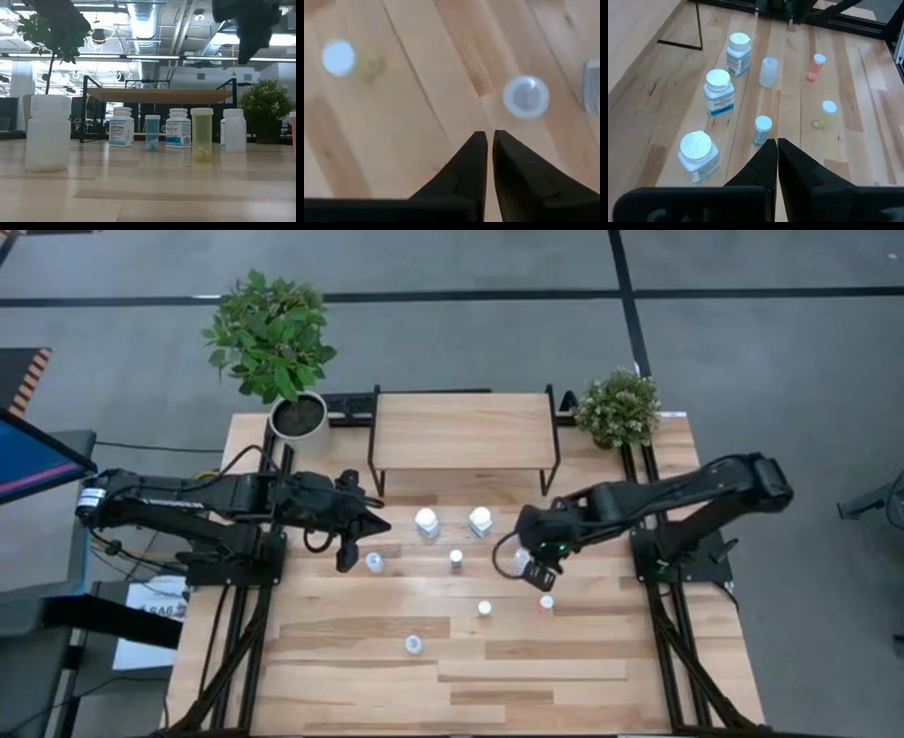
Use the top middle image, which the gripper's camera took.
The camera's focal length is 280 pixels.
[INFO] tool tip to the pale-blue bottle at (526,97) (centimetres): 15.4
